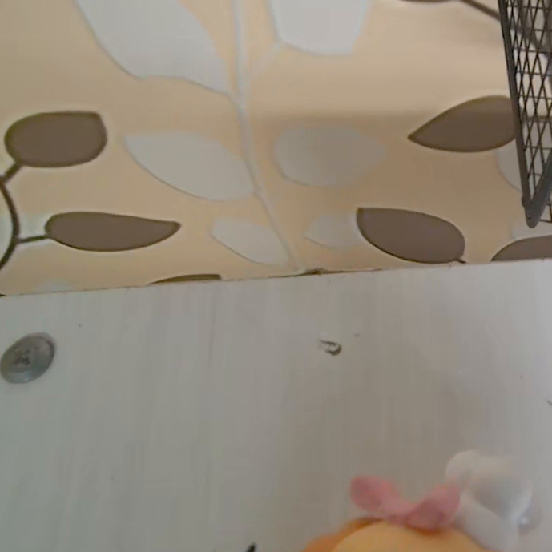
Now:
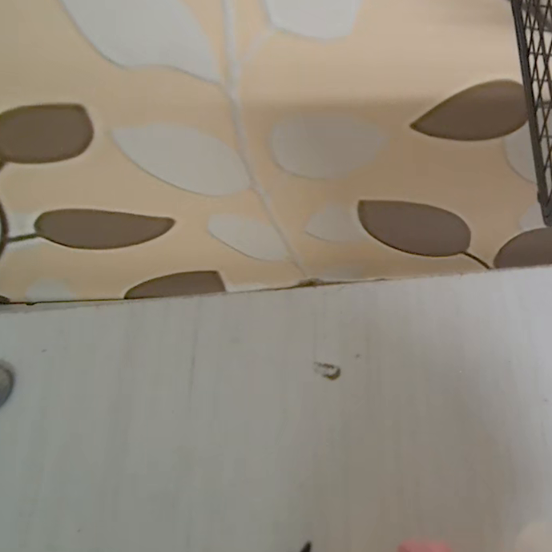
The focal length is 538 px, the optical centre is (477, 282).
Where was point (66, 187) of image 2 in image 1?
[78, 190]
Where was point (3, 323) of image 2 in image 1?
[44, 301]
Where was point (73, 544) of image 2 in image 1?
[107, 489]
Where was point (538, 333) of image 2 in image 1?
[517, 318]
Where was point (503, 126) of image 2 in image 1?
[496, 139]
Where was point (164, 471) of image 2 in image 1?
[186, 430]
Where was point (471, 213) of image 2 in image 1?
[465, 222]
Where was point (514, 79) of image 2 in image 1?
[504, 95]
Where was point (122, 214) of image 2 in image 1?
[129, 217]
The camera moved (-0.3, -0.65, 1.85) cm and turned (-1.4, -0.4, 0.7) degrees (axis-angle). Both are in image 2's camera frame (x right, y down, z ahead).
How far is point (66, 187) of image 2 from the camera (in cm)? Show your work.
Match in image 1: (78, 190)
Lens distortion: small
Without the rotation = (78, 190) rotated by (1.4, 0.4, -0.7) degrees = (81, 182)
Parallax in x = 81 - 66 = 15 px
Pixels from centre = 81 - 477 = -396 px
Depth = (focal length * move right - pixels from centre * move ahead) / parallax = (538 * (-0.3) - (-396) * 1.85) / 15 = (-161.4 - (-732.6)) / 15 = 571.2 / 15 = 38.1 cm
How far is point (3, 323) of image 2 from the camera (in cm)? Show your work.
Match in image 1: (44, 301)
Lens distortion: small
Without the rotation = (44, 301) rotated by (1.4, 0.4, -0.7) degrees = (51, 293)
Parallax in x = 51 - 3 = 48 px
Pixels from centre = 51 - 477 = -426 px
Depth = (focal length * move right - pixels from centre * move ahead) / parallax = (538 * (-0.3) - (-426) * 1.85) / 48 = (-161.4 - (-788.1)) / 48 = 626.7 / 48 = 13.1 cm
